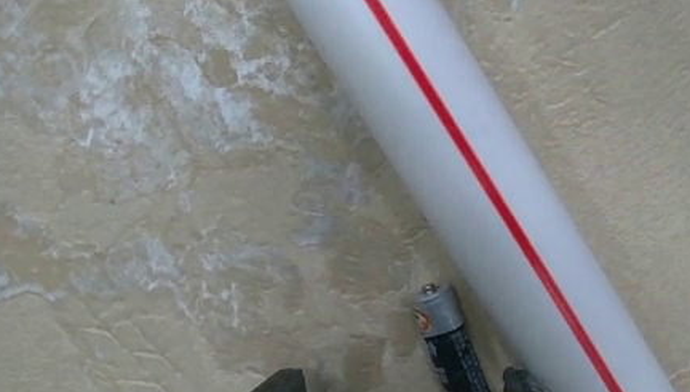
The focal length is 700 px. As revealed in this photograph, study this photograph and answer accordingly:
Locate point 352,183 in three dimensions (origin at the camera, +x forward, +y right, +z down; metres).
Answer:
(0.156, 0.002, -0.003)

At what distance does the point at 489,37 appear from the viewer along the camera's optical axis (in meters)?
0.153

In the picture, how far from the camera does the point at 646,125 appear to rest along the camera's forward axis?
0.152 m

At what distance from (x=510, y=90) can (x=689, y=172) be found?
4.5cm

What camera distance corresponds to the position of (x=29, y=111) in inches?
6.26

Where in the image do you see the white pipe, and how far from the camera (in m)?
(443,127), 0.127 m

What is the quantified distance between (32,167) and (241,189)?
0.046 meters

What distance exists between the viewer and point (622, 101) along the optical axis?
0.499 ft

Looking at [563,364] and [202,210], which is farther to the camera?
[202,210]

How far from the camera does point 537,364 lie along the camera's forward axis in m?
0.135

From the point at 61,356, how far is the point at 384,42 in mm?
103

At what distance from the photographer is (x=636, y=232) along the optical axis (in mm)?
154

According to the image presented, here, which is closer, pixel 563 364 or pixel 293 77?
pixel 563 364

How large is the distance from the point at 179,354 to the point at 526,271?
0.083m

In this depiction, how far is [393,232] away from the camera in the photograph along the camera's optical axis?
0.157 m

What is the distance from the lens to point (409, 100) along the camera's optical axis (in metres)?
0.128

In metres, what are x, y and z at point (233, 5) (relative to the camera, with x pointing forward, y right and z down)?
(0.155, -0.023, -0.040)
